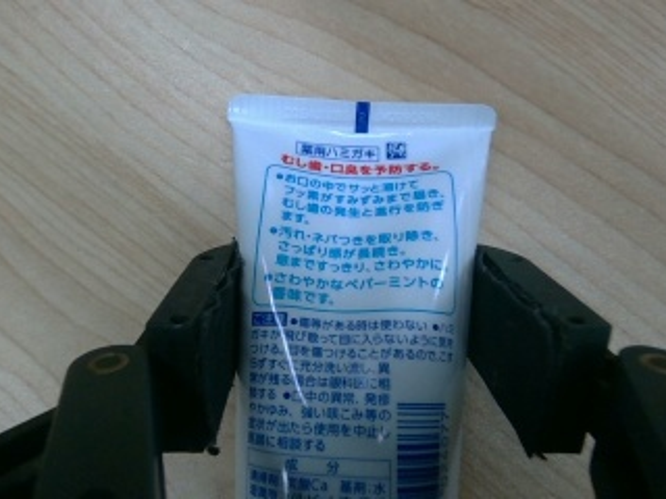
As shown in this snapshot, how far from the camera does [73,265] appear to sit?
0.356 ft

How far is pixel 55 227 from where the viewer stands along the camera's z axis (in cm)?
10.9

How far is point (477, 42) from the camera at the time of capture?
11.4 cm

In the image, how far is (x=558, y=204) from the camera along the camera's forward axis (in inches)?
4.40

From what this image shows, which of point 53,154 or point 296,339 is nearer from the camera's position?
point 296,339

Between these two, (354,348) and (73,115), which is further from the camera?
(73,115)

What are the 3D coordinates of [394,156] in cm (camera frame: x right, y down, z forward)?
(1.2, -1.8, 8.7)

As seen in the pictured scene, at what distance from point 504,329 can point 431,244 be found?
0.065 feet

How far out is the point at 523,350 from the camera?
0.245ft

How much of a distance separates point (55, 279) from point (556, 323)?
0.358 feet

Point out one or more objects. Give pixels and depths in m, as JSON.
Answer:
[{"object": "white soft-plastic toothpaste tube", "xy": [359, 279], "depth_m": 0.084}]

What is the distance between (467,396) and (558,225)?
0.047 m

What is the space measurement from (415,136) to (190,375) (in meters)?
0.059

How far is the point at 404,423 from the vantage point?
8.1cm

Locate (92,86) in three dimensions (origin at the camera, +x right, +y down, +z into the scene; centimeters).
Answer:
(-6.1, -4.1, 11.1)

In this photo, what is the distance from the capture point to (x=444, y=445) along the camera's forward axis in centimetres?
8.3

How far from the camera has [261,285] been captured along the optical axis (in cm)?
8.5
